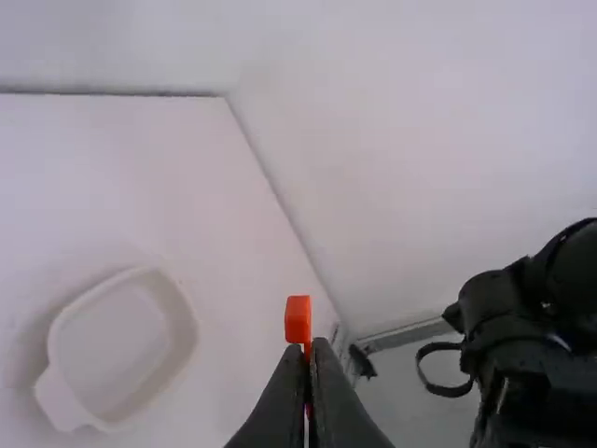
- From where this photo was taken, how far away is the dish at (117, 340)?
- Roughly 0.43 meters.
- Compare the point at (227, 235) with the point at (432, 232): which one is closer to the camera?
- The point at (227, 235) is closer to the camera.
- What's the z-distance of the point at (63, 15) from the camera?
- Roughly 0.39 meters.
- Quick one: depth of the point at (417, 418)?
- Roughly 1.11 meters.
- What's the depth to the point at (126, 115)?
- Around 0.60 meters.
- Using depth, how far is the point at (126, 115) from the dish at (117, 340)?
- About 0.37 meters apart.
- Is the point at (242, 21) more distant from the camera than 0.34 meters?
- Yes
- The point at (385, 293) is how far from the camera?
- Estimated at 1.00 meters.
